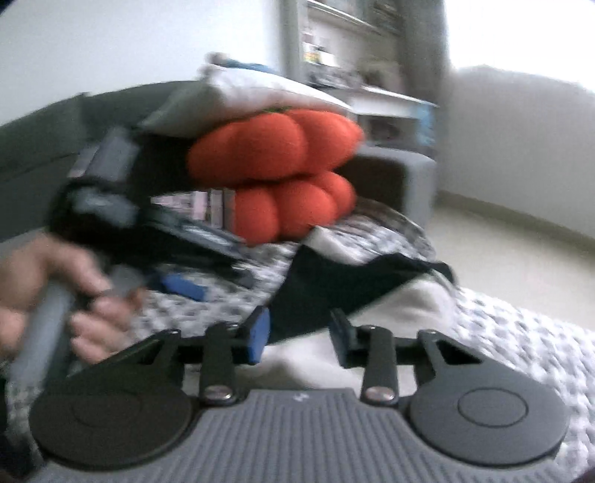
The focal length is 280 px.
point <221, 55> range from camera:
525 mm
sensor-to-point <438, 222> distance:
1589 mm
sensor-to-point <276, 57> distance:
1119 mm
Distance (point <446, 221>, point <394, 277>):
1595 mm
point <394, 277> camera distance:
243 mm
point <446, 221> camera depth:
1577 mm
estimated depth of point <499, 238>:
1336 mm
